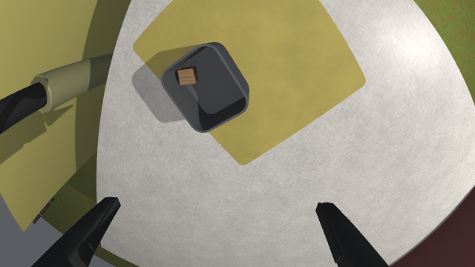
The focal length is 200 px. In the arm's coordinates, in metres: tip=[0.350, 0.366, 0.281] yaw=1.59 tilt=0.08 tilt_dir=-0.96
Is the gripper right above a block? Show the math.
Block: pixel (188, 76)
Spot straight below the gripper: (240, 82)
Gap right in the picture ≈ -0.071 m
Gap up in the picture ≈ 0.014 m
Picture right, in the arm's axes = (cos(yaw), sin(yaw)) = (cos(1.59), sin(1.59)) = (-0.019, 1.000)
Picture up, in the arm's axes = (-sin(yaw), cos(yaw)) = (-1.000, -0.019)
Move = gap right × picture right + gap up × picture up = -0.071 × (-0.019, 1.000) + 0.014 × (-1.000, -0.019) = (-0.013, -0.071) m
New position = tip + move = (0.350, 0.366) + (-0.013, -0.071) = (0.337, 0.295) m
Distance to move = √((-0.013)² + (-0.071)²) = 0.072 m
Lined up (within 0.02 m)? 0.072 ≥ 0.02, so no
